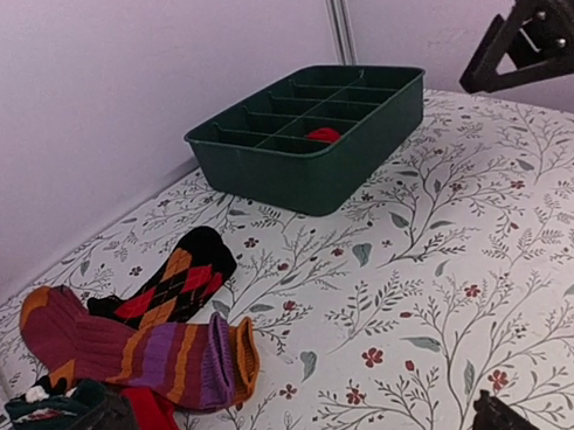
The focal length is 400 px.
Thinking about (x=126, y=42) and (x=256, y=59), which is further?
(x=256, y=59)

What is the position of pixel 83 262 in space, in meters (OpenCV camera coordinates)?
(-0.275, 0.063, 0.489)

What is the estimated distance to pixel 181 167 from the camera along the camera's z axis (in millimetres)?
643

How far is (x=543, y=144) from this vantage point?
466 millimetres

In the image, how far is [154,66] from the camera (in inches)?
22.26

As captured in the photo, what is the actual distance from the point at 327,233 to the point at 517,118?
378 millimetres

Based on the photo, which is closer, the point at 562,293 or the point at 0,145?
the point at 562,293

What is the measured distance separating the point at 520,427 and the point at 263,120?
558mm

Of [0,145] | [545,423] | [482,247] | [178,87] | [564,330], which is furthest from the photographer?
[178,87]

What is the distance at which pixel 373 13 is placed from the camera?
766mm

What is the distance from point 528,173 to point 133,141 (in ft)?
1.824

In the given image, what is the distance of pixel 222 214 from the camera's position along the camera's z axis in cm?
50.1

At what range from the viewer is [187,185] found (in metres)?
0.596

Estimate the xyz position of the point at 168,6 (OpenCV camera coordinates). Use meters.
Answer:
(-0.187, -0.328, 0.551)

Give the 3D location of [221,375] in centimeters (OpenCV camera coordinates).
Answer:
(-4.8, 11.5, 26.8)

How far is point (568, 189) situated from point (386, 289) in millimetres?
258

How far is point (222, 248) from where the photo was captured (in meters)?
0.403

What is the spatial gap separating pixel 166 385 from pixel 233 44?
22.53 inches

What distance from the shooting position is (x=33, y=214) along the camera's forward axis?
1.606 feet

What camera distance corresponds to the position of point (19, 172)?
0.459 metres

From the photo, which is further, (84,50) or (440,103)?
(440,103)

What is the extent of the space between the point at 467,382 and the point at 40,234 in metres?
0.557

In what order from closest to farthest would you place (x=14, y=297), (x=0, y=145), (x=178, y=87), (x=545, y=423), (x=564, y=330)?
(x=545, y=423) < (x=564, y=330) < (x=0, y=145) < (x=14, y=297) < (x=178, y=87)
